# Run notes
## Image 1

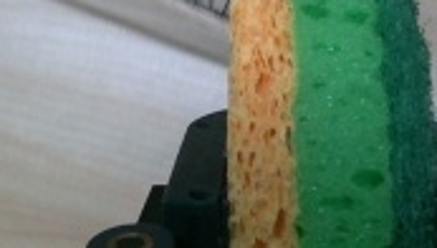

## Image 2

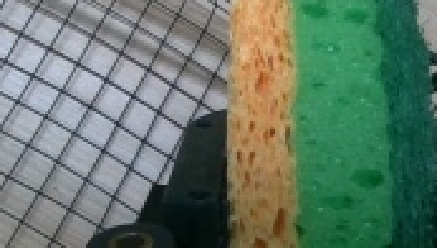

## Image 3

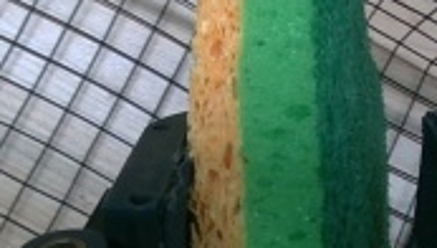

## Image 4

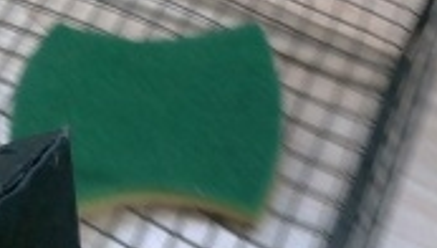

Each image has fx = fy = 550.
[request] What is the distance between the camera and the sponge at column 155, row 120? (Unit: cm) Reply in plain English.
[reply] About 20.6 centimetres from the camera.
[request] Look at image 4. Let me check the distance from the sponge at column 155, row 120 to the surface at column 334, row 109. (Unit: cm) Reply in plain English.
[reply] I'd say 7.6 centimetres.
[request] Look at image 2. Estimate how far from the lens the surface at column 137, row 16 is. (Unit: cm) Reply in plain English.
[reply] The surface at column 137, row 16 sits about 23.5 centimetres away.
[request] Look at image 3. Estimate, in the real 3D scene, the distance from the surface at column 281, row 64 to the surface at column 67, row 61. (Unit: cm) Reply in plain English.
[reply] Estimated: 13.0 centimetres.
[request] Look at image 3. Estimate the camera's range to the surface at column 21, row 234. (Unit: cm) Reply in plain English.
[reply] Around 18.1 centimetres.
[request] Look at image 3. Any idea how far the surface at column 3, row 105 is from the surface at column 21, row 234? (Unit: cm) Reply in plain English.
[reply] approx 4.2 centimetres
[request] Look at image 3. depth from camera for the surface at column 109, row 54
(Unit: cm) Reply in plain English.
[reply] 18.7 centimetres from the camera.
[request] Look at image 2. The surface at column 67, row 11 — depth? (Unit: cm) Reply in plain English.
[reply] It's roughly 23.5 centimetres from the lens.
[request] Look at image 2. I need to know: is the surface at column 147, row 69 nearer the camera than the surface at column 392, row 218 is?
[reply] No
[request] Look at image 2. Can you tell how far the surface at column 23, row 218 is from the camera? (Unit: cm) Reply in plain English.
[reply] The camera is 21.8 centimetres from the surface at column 23, row 218.
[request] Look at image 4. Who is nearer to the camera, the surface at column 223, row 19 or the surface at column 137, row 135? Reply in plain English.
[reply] That would be the surface at column 137, row 135.
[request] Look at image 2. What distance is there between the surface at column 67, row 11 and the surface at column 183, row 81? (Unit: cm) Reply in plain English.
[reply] approx 5.7 centimetres
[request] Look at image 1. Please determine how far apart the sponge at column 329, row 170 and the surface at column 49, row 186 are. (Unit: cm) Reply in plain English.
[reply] It comes to 20.2 centimetres.
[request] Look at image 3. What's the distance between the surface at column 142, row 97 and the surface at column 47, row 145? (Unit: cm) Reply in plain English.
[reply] Best guess: 3.5 centimetres.
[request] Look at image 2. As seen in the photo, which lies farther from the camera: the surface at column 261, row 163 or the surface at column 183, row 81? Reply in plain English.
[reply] The surface at column 183, row 81, I'd say.
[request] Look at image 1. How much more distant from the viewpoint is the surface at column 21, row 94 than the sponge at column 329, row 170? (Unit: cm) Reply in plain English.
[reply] Estimated 19.0 centimetres.
